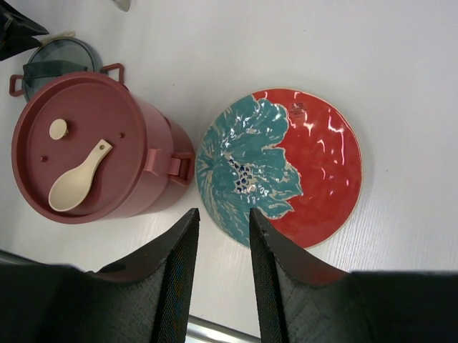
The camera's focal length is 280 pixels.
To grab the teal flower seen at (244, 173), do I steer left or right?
Right.
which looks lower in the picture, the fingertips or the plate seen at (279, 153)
The fingertips.
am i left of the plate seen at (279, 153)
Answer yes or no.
Yes.
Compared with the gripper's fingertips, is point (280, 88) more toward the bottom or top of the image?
Top.
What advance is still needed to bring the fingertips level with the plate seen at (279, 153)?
18.2 centimetres.
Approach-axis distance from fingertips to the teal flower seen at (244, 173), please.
16.7 centimetres.
